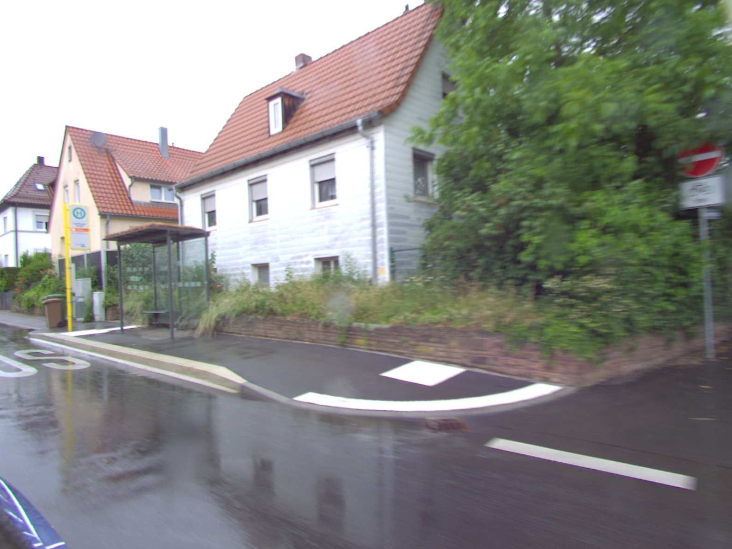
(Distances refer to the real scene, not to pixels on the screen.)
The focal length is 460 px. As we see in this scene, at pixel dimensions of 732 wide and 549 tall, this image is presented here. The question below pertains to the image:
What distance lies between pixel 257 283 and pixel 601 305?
8.91 m

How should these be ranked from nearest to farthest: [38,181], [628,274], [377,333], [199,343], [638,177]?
[628,274], [638,177], [377,333], [199,343], [38,181]

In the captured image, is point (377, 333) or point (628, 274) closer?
point (628, 274)

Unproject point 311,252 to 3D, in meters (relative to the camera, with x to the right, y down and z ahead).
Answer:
(-1.44, -0.58, 12.31)

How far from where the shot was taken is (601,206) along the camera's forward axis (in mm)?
6108

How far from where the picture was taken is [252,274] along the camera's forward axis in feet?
47.1

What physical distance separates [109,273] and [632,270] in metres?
17.4

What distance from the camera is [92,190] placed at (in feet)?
76.7

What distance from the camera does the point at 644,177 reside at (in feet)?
20.1

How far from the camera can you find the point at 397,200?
10.8 meters

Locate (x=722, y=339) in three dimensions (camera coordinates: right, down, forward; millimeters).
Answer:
(6556, 1164, 8234)

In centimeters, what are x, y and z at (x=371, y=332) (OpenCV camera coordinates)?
(9, 101, 823)

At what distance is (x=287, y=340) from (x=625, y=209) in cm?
654

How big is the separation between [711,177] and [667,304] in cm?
205

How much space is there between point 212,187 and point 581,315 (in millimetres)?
12992

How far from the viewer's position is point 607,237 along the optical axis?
6.02m

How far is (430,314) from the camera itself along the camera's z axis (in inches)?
303

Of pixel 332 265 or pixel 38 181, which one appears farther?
pixel 38 181

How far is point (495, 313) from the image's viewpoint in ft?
22.5

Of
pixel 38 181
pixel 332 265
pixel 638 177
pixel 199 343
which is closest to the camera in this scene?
pixel 638 177

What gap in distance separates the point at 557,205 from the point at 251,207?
1015 centimetres

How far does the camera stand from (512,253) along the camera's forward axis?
274 inches

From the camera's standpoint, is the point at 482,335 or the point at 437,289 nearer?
the point at 482,335
